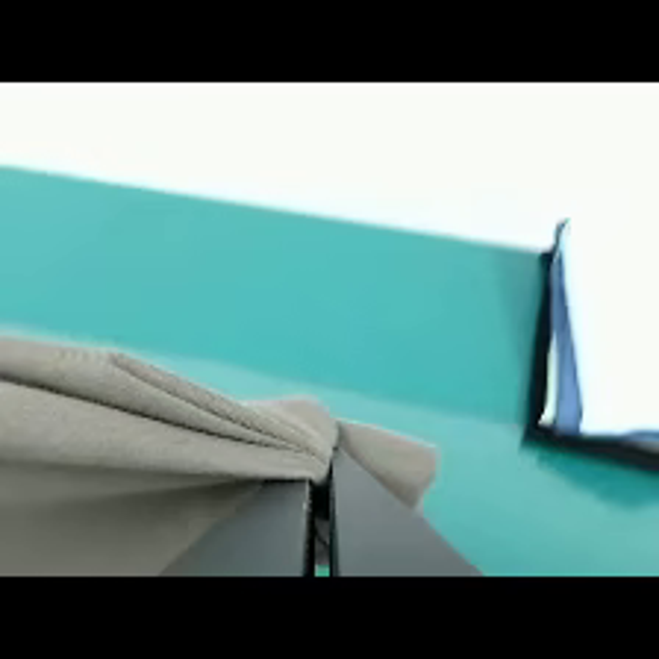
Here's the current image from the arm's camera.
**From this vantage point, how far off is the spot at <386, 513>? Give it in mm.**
125 mm

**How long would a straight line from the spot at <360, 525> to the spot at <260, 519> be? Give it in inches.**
0.7 in

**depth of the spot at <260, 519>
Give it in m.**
0.123 m

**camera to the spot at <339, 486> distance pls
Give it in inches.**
5.5 in

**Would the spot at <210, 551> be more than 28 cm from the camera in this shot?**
nope

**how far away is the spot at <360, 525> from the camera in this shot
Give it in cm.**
12.1 cm

